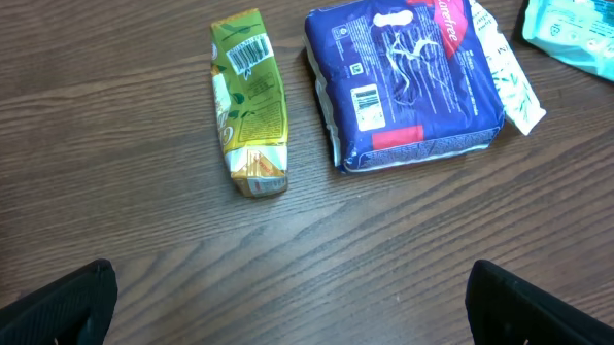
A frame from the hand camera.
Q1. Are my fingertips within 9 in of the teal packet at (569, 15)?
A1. no

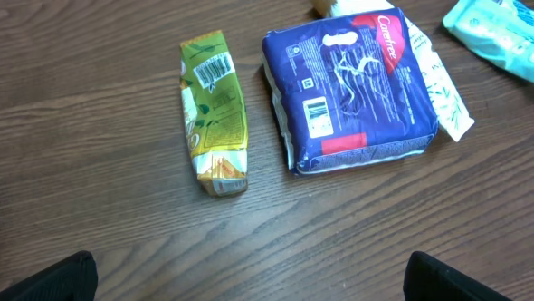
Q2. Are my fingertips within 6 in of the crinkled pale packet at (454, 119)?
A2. no

